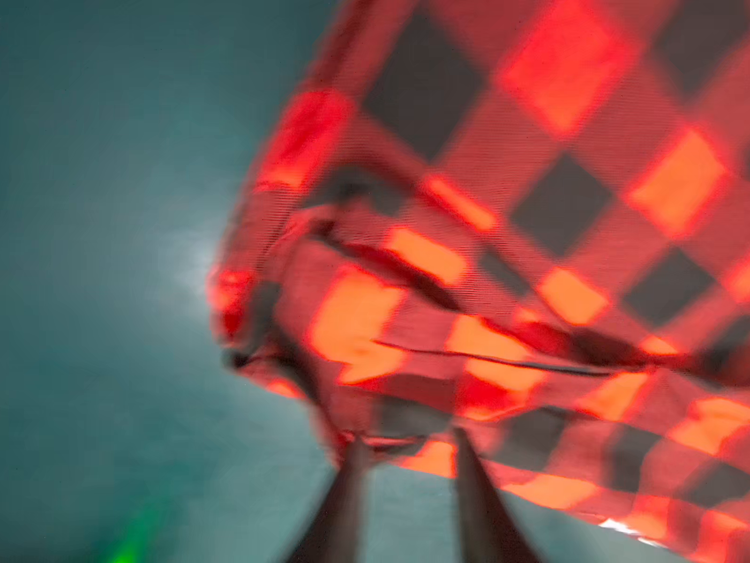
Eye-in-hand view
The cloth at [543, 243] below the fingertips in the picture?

no

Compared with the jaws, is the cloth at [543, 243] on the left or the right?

right

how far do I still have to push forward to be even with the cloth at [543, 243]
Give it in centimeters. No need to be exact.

about 8 cm

